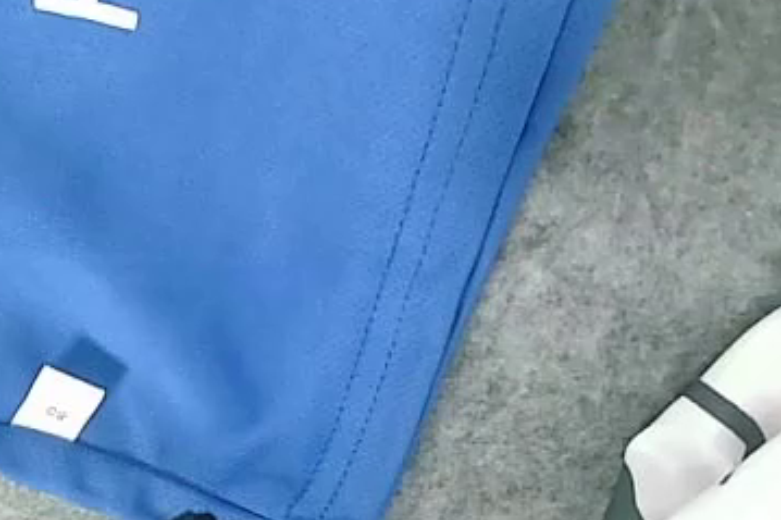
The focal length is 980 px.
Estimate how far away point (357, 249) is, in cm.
20.5
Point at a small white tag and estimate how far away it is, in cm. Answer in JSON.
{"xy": [57, 407], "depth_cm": 21.4}
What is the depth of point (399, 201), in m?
0.201
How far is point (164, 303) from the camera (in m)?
0.203
